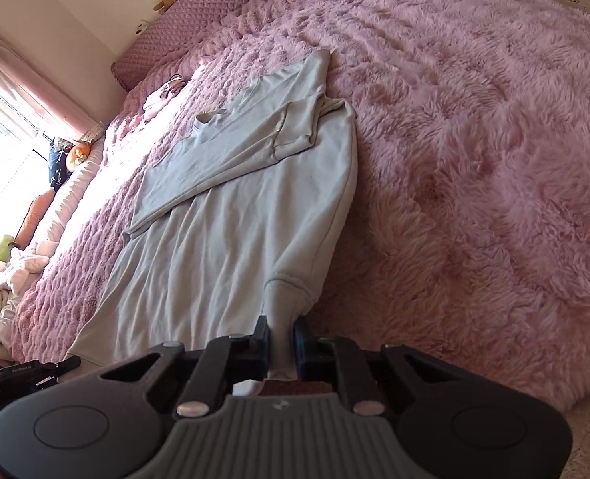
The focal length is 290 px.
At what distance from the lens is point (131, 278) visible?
42.2 centimetres

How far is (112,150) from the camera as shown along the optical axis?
146.0 centimetres

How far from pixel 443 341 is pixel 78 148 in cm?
210.2

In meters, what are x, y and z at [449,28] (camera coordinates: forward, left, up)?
(0.304, -0.222, 0.300)

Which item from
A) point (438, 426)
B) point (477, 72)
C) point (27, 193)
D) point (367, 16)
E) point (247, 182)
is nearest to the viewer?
point (438, 426)

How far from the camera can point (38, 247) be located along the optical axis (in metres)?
1.046

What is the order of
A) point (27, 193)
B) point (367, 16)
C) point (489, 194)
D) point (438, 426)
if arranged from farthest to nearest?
point (27, 193) → point (367, 16) → point (489, 194) → point (438, 426)

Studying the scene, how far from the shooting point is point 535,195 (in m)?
0.148

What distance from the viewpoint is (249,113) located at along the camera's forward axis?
0.514 meters

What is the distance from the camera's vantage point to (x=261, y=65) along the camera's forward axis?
0.693 m

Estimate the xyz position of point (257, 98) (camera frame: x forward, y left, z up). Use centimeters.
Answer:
(54.0, 7.0, 27.7)

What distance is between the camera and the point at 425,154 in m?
0.226

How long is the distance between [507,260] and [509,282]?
0.015m

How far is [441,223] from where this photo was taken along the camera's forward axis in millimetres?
192

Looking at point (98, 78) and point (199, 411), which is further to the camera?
point (98, 78)

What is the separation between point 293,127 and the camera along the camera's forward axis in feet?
1.212

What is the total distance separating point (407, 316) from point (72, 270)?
895 millimetres

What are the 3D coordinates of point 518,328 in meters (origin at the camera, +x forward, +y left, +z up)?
(0.122, -0.120, -0.045)

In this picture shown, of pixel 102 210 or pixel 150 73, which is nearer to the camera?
pixel 102 210

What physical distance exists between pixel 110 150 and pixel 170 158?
3.870 feet

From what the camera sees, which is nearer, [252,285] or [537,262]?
[537,262]

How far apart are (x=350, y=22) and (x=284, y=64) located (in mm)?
183

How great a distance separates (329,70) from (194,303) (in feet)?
1.330
